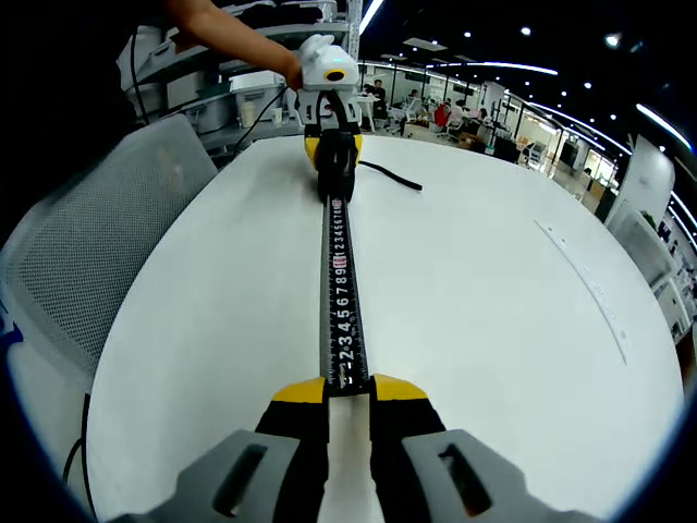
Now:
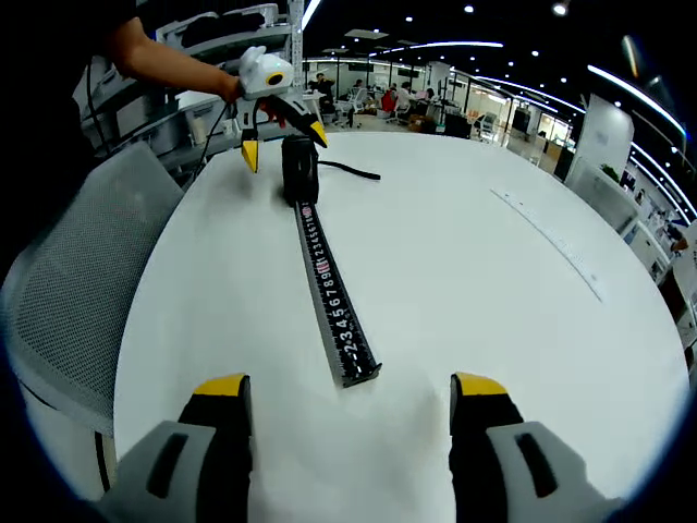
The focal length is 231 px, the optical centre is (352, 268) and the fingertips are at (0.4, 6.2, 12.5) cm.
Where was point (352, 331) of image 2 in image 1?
[352, 337]
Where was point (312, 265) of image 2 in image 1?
[328, 257]
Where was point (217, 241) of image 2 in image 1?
[240, 224]
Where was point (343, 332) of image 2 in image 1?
[343, 336]
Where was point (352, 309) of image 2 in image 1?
[358, 314]
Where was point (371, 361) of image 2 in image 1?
[365, 374]
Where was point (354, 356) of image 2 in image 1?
[348, 365]
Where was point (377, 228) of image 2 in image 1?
[409, 240]
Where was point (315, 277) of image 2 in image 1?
[328, 270]
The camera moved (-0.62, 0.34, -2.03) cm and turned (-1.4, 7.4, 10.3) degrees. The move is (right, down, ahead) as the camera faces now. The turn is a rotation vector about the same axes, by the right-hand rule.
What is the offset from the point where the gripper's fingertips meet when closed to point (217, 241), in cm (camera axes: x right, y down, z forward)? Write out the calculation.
Same point in image 1: (240, 224)
Lens distortion: too large to triangulate
Depth: about 24.0 cm
Right of the camera: about -16.0 cm
Down from the camera: about -3.2 cm
Offset = (right, down, depth) - fingertips = (-16.0, -3.2, 24.0) - (0.4, 6.2, 12.5) = (-16.4, -9.4, 11.5) cm
Would the fingertips close on that exact spot? no
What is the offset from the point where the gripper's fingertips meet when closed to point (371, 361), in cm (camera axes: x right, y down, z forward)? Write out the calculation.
Same point in image 1: (365, 374)
Lens distortion: too large to triangulate
Depth: about 13.4 cm
Right of the camera: about 1.2 cm
Down from the camera: about 5.7 cm
Offset = (right, down, depth) - fingertips = (1.2, 5.7, 13.4) - (0.4, 6.2, 12.5) = (0.8, -0.5, 0.9) cm
Would the fingertips close on that exact spot? maybe
